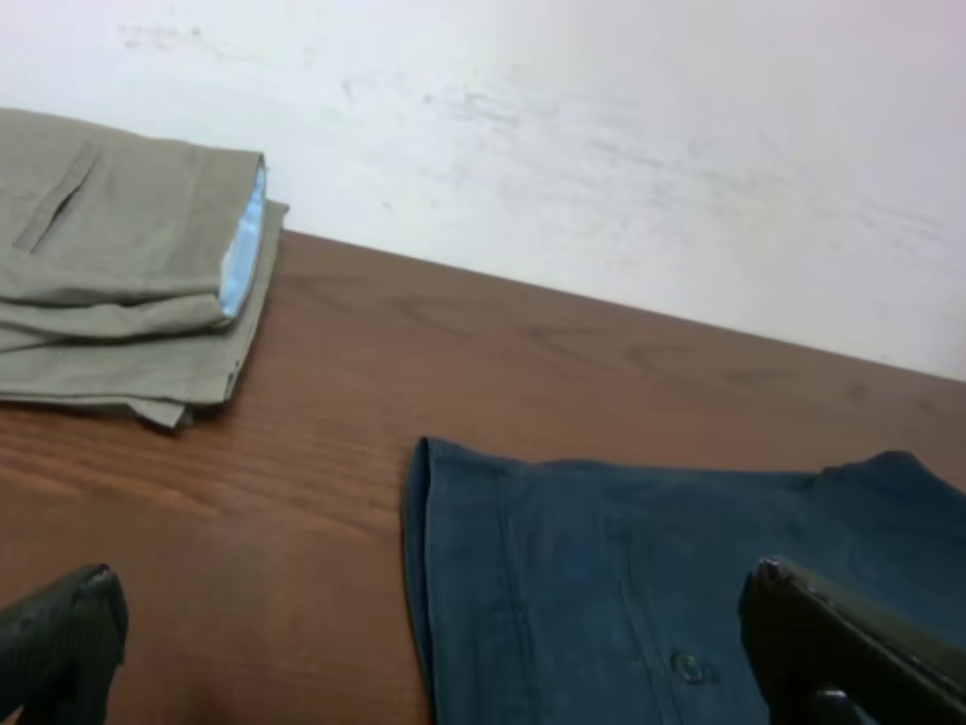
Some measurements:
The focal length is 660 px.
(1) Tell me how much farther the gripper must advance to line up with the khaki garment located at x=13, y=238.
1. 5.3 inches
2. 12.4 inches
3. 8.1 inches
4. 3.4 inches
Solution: 2. 12.4 inches
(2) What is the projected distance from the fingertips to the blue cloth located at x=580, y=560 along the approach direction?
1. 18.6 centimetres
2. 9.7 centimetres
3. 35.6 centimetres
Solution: 1. 18.6 centimetres
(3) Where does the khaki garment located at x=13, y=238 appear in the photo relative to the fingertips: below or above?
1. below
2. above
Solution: 2. above
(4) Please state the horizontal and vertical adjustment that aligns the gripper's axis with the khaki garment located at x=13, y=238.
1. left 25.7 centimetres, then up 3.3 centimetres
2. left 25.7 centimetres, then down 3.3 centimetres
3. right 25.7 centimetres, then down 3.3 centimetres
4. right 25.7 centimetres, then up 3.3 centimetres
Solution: 2. left 25.7 centimetres, then down 3.3 centimetres
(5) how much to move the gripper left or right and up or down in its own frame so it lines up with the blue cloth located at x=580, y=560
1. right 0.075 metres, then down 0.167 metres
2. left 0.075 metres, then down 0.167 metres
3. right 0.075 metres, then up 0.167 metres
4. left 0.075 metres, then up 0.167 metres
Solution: 1. right 0.075 metres, then down 0.167 metres
